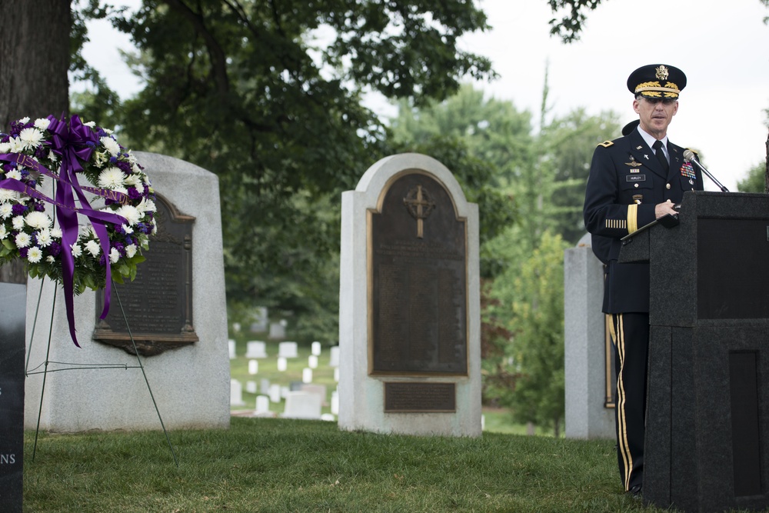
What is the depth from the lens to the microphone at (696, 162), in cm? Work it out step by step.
Edge pixels: (683, 151), (729, 191)
Real size across the line of sight ≈ 35.7 cm
Size in the image = √((729 − 683)² + (191 − 151)²) = 61 px
Focal length ≈ 910 px
Distance from the camera = focal length × real size ÷ size in the image = 910 × 35.7 ÷ 61 = 532.6 cm
